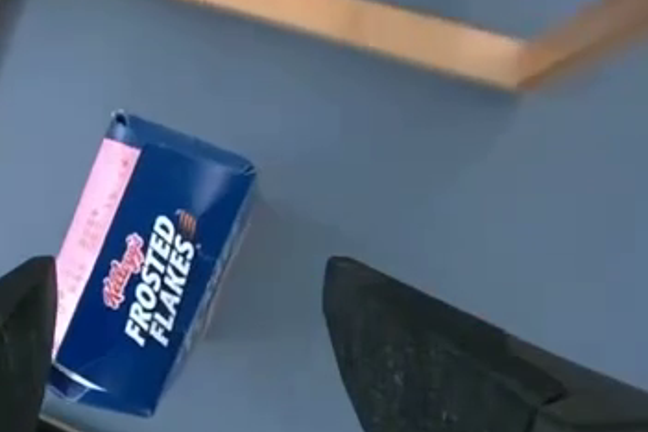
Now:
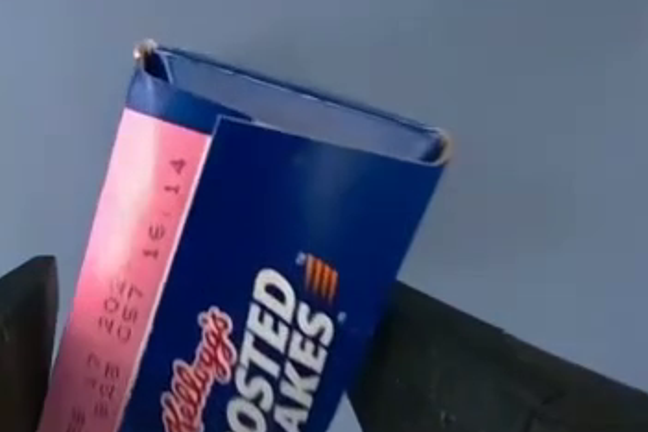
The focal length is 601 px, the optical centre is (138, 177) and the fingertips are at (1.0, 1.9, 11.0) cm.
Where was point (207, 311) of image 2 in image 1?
[131, 235]
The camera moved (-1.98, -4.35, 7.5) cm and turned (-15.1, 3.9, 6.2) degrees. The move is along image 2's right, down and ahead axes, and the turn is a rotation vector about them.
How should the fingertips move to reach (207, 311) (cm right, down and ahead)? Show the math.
In image 1: (131, 235)
Lens distortion: small
Corrected for the turn = (131, 235) rotated by (15.1, -3.9, -6.2) degrees = (87, 78)
Disparity in y = 78 - 311 = -233 px
Pixels from centre = 78 - 177 = -99 px
Depth = (focal length × move down - pixels from centre × move ahead) / disparity = (601 × (-4.35) - (-99) × 7.5) / (-233) = (-2614.35 - (-742.5)) / (-233) = -1871.85 / (-233) = 8.0 cm
Right of the camera = (x - centre x) × depth / focal length = (207 - 138) × 8.0 / 601 = 0.9 cm
Down from the camera = (y - centre y) × depth / focal length = (311 - 177) × 8.0 / 601 = 1.8 cm
From the fingertips = (right, down, depth) - fingertips = (0.9, 1.8, 8.0) - (1.0, 1.9, 11.0) = (-0.1, -0.1, -3.0) cm
Would closing now pinch that exact spot? maybe
